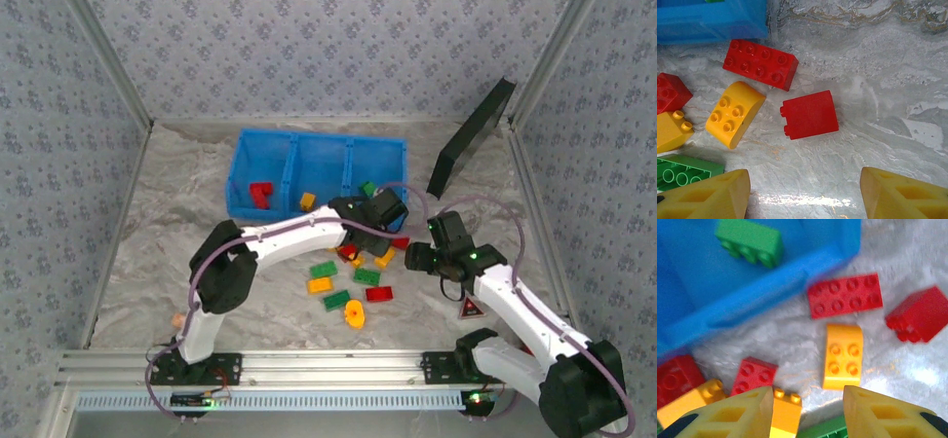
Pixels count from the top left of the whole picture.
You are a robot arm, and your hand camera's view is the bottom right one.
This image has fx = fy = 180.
What's the remaining forward stroke to the long red brick @ x=845, y=296? In centimeters, please. A rough figure will do.
Answer: 8 centimetres.
What's the remaining forward stroke to the curved yellow brick @ x=841, y=356? In centimeters, please. A rough figure will do.
Answer: 6 centimetres.
aligned with the long red brick @ x=845, y=296 within 2.2 centimetres? Return a boolean.
Answer: False
Is the curved yellow brick @ x=841, y=356 on the gripper's right or left side?
Answer: Right.
